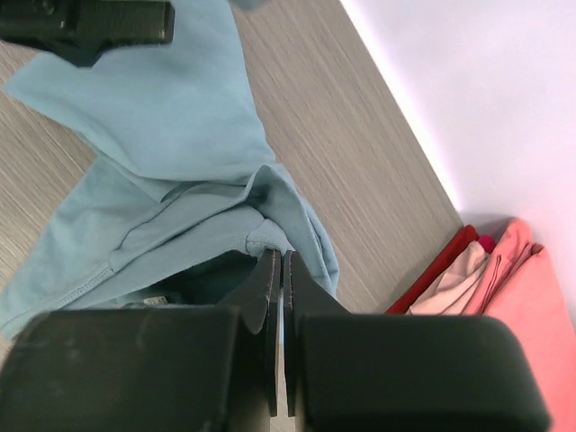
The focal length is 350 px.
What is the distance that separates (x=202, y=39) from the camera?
0.343m

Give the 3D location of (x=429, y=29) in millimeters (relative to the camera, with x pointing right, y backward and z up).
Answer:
(163, -406, 217)

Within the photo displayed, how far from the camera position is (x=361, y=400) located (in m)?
0.030

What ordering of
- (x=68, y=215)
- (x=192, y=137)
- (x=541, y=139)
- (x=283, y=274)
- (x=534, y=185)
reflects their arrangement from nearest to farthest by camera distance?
(x=283, y=274)
(x=68, y=215)
(x=192, y=137)
(x=541, y=139)
(x=534, y=185)

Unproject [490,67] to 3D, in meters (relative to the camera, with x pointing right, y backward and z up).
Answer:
(0.222, -0.384, 0.164)

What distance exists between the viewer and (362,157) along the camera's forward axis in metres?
0.449

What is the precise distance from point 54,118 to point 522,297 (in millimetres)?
528

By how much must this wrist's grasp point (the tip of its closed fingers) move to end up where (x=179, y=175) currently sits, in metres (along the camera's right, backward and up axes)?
(-0.093, -0.156, 0.052)

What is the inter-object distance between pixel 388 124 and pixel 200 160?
27.1 centimetres

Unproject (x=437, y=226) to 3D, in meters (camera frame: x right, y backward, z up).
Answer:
(0.213, -0.504, -0.015)

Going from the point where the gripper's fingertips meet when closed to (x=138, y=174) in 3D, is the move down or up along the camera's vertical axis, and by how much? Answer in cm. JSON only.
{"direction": "up", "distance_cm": 5.4}

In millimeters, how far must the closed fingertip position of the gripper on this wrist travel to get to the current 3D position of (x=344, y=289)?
293

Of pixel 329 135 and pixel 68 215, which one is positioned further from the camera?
pixel 329 135

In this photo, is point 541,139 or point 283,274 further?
point 541,139

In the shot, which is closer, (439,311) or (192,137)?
(192,137)

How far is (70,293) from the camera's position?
10.62 inches

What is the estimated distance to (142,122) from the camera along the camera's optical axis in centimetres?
31.1

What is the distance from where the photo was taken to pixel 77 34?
0.184m

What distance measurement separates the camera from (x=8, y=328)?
0.893ft

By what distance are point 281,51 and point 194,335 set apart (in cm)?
42.2

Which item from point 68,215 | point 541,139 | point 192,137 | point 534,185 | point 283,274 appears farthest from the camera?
point 534,185

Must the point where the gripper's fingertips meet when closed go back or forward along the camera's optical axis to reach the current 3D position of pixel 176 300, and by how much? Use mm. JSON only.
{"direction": "forward", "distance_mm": 153}

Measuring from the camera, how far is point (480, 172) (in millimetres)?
475

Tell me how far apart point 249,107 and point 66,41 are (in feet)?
0.601

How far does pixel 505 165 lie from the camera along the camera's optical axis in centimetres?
44.4

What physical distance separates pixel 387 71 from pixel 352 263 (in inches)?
10.31

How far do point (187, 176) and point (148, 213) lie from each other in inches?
1.77
